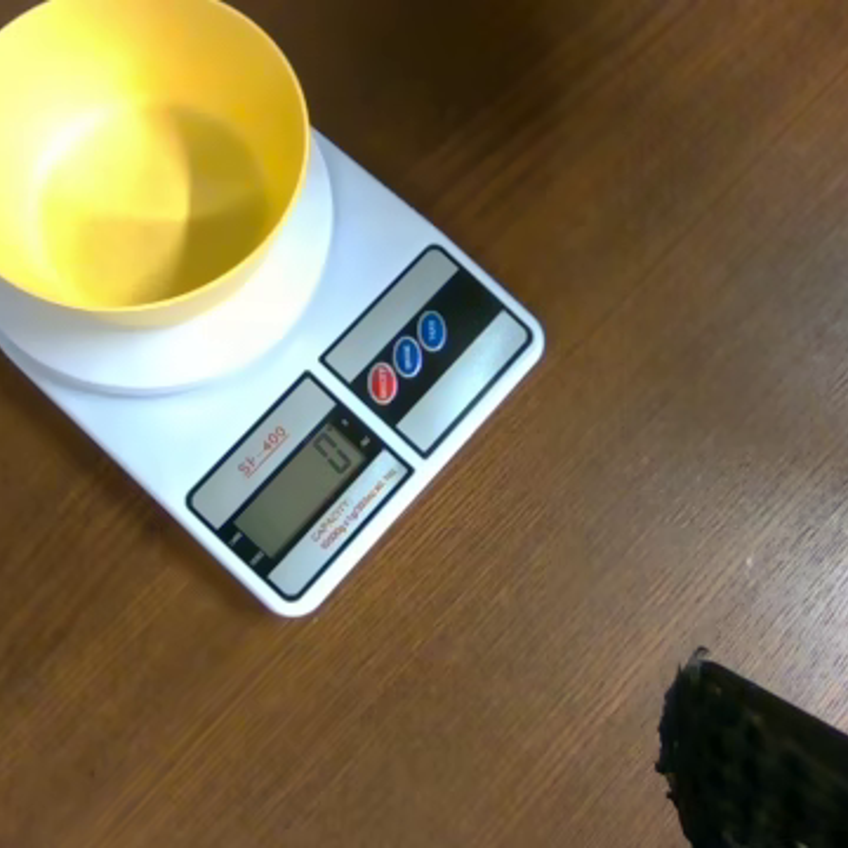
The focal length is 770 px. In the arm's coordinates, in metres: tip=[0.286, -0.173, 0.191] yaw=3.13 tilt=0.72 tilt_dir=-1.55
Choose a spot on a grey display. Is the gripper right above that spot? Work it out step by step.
Grey display: pixel (328, 460)
Going straight down, the gripper lands at: (332, 655)
Gap right in the picture: about -0.003 m
Gap up in the picture: about 0.071 m
Picture right, in the arm's axes = (cos(yaw), sin(yaw)) = (cos(3.13), sin(3.13)) = (-1.000, 0.012)
Picture up, in the arm's axes = (-sin(yaw), cos(yaw)) = (-0.012, -1.000)
Move = gap right * picture right + gap up * picture up = -0.003 * (-1.000, 0.012) + 0.071 * (-0.012, -1.000) = (0.002, -0.071) m
Target = tip + move = (0.286, -0.173) + (0.002, -0.071) = (0.288, -0.244) m
Length of the move = sqrt(0.002^2 + (-0.071)^2) = 0.071 m
Lined up (within 0.02 m)? 0.071 >= 0.02, so no
